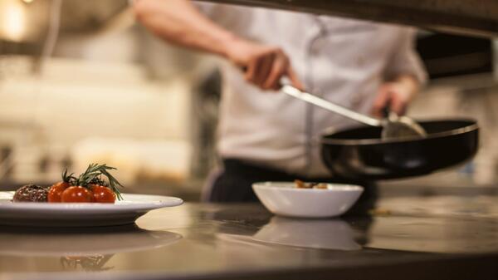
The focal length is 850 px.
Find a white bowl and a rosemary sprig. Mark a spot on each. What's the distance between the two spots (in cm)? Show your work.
White bowl: pixel (307, 198), depth ~ 124.6 cm
Rosemary sprig: pixel (98, 179), depth ~ 116.5 cm
Difference across the image ~ 29.5 cm
Depth difference = 124.6 - 116.5 = 8.1 cm
Distance = sqrt(difference across the image**2 + depth difference**2) = sqrt(29.5**2 + 8.1**2) = 30.6 cm
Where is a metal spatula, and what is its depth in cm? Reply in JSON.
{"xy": [388, 123], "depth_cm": 153.6}
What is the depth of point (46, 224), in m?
1.067
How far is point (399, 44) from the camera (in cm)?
200.0
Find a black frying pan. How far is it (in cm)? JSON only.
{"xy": [399, 152], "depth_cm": 136.3}
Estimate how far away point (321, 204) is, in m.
1.253
